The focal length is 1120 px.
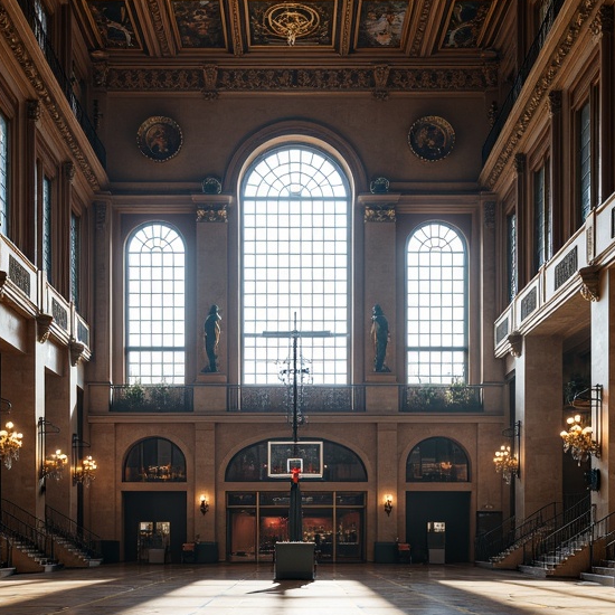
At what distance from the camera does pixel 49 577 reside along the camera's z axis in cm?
2734

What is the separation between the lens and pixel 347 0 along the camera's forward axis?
39.3 meters

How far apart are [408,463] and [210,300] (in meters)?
9.66

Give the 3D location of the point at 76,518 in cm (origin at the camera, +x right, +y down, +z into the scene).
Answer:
(-821, 749, 3941)

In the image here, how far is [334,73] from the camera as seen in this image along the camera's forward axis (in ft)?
144

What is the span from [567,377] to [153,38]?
1971 cm

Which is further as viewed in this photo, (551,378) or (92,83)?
(92,83)

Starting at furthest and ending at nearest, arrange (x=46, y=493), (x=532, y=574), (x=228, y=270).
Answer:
(x=228, y=270), (x=46, y=493), (x=532, y=574)

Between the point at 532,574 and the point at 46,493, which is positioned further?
the point at 46,493

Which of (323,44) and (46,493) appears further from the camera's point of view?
(323,44)

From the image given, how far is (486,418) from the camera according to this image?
41195 millimetres

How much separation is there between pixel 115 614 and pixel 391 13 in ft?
97.6

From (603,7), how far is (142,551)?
24.4m

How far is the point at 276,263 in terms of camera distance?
4372 cm

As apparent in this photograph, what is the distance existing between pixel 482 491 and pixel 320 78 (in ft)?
55.5

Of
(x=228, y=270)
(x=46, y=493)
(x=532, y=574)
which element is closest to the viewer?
(x=532, y=574)

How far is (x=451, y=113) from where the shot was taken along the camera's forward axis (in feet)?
143

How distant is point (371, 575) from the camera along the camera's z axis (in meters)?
30.8

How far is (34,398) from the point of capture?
33356 millimetres

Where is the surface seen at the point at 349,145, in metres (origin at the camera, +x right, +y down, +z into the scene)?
(1.60, -6.17, 43.29)

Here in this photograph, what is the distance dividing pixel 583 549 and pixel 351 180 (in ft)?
67.3

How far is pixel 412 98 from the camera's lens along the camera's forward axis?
43.8 m

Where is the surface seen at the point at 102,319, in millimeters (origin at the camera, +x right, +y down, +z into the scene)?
(-7775, 453, 42392)
